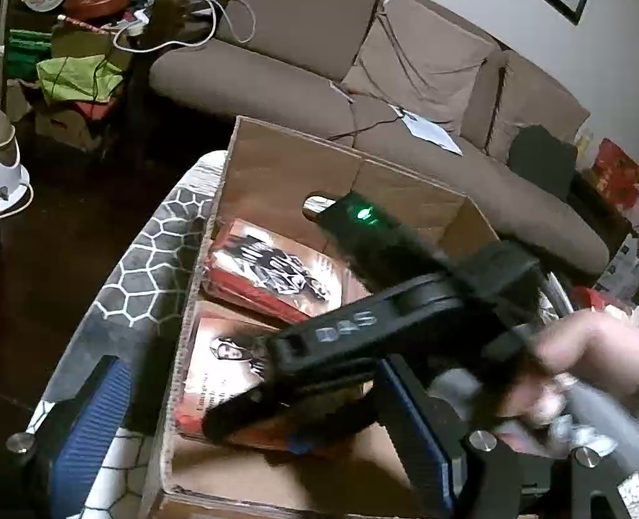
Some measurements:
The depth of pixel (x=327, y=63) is 130 cm.
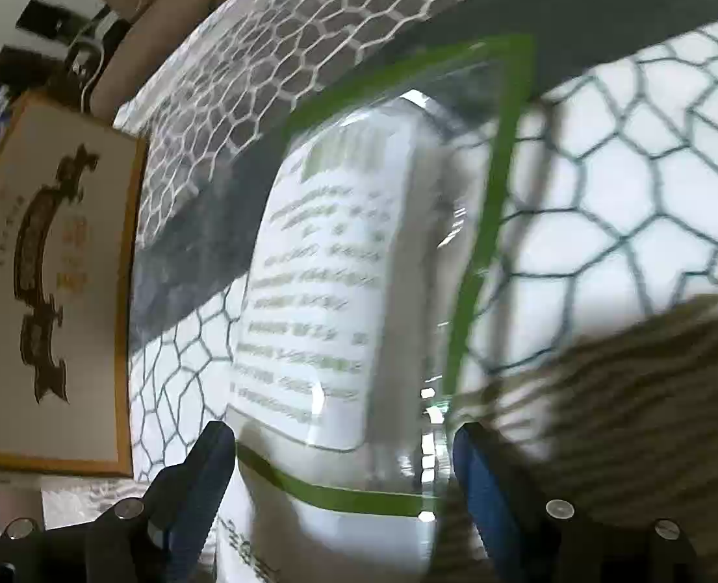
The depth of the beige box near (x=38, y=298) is 21 cm.
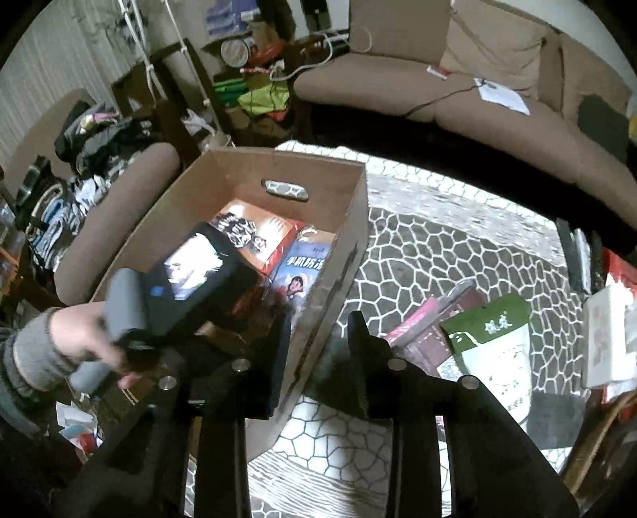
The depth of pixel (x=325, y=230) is 36 cm.
